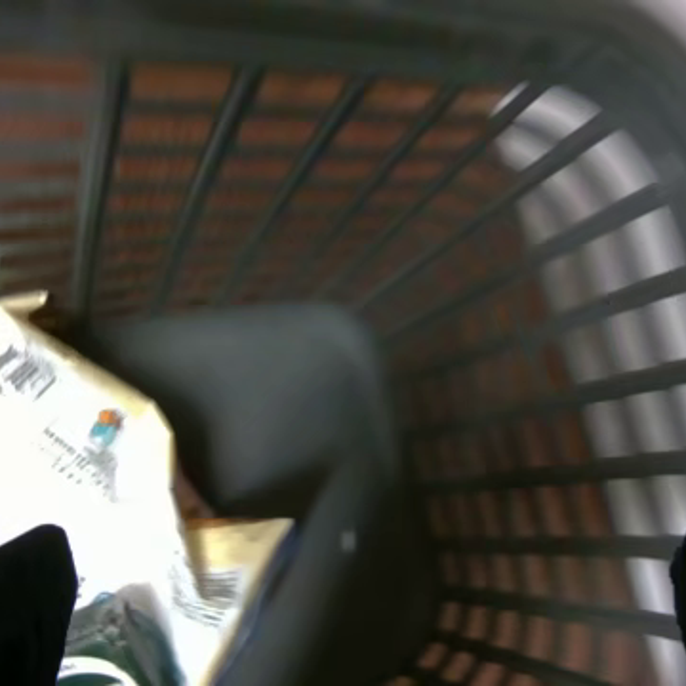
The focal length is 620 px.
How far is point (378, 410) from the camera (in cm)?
40.1
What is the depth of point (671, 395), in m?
0.254
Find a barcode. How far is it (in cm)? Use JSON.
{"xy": [18, 364], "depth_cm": 26.0}
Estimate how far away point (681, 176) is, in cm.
23.5
